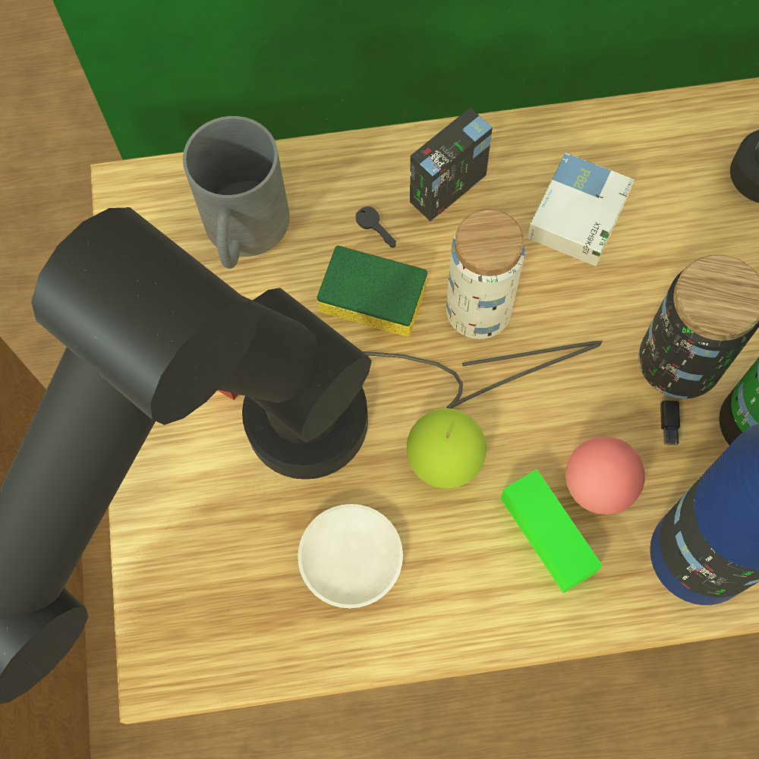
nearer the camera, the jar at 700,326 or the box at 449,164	the jar
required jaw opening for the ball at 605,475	2.6 inches
